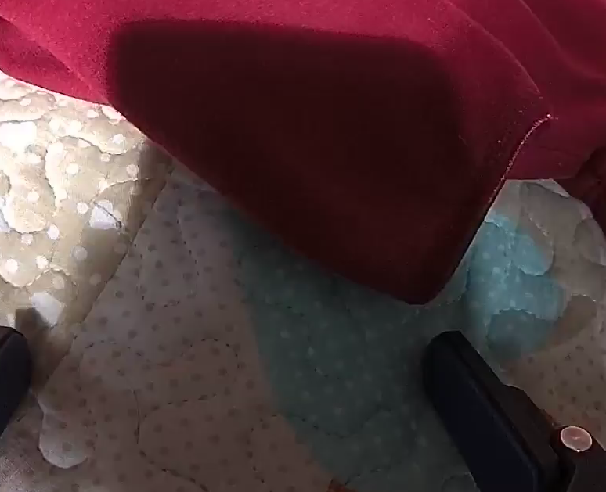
From this vantage point, how far off is pixel (70, 246)?
About 11.1 centimetres
How far off is pixel (480, 76) from whoever took this picture?
About 11.9 centimetres
I'd like the distance from the camera to pixel (110, 336).
About 10.2 centimetres
Which of these is closer to the viewer: pixel (531, 70) or pixel (188, 314)?
Pixel (188, 314)
Give the 3D distance separating pixel (444, 248) and pixel (70, 246).
About 9.1 centimetres
how far between pixel (480, 76) and pixel (41, 16)
About 11.9 centimetres
